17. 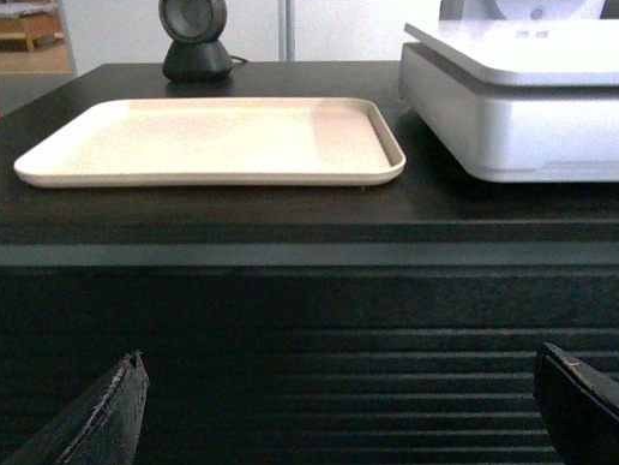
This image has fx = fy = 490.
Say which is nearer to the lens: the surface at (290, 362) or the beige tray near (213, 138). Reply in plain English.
Between the beige tray near (213, 138) and the surface at (290, 362), the nearer to the camera turns out to be the surface at (290, 362).
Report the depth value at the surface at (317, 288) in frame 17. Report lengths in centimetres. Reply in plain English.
The surface at (317, 288) in frame 17 has a depth from the camera of 33.2 centimetres.
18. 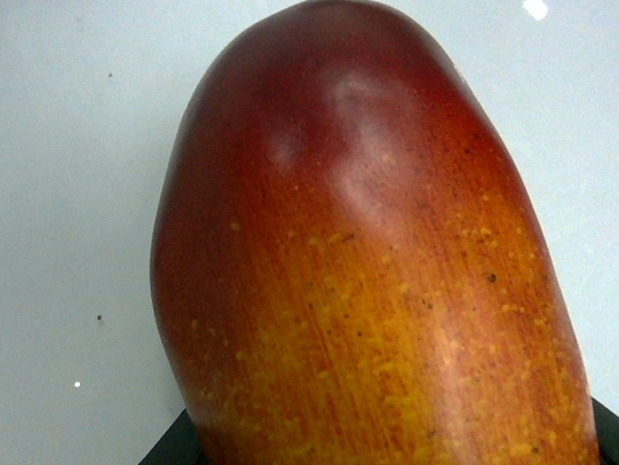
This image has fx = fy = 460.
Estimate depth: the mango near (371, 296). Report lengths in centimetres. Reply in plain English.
The z-distance from the camera to the mango near (371, 296) is 5.7 centimetres.
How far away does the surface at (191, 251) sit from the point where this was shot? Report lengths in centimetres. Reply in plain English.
Measured from the camera, the surface at (191, 251) is 6.6 centimetres away.
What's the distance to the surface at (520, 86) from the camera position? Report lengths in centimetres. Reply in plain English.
The estimated depth of the surface at (520, 86) from the camera is 13.5 centimetres.
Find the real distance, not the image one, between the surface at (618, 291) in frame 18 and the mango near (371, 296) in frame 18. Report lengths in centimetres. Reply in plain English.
The direct distance between the surface at (618, 291) in frame 18 and the mango near (371, 296) in frame 18 works out to 9.3 centimetres.
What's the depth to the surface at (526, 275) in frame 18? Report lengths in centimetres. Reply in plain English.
From the lens, the surface at (526, 275) in frame 18 is about 6.2 centimetres away.
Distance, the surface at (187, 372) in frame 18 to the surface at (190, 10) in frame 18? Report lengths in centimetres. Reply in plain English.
The Euclidean distance from the surface at (187, 372) in frame 18 to the surface at (190, 10) in frame 18 measures 11.4 centimetres.
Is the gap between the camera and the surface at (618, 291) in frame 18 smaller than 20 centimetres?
Yes
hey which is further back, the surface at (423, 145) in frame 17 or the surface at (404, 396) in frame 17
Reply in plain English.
Between the surface at (423, 145) in frame 17 and the surface at (404, 396) in frame 17, the greater distance from the camera belongs to the surface at (423, 145) in frame 17.
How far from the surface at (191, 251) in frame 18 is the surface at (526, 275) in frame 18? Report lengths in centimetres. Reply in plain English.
In the real scene, the surface at (526, 275) in frame 18 and the surface at (191, 251) in frame 18 are separated by 4.7 centimetres, point to point.
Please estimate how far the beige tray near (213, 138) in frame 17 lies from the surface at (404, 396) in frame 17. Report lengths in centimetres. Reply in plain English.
The estimated distance from the surface at (404, 396) in frame 17 to the beige tray near (213, 138) in frame 17 is 29.2 centimetres.
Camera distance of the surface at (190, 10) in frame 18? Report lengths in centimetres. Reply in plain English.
Along the camera's viewing axis, the surface at (190, 10) in frame 18 is 14.0 centimetres out.
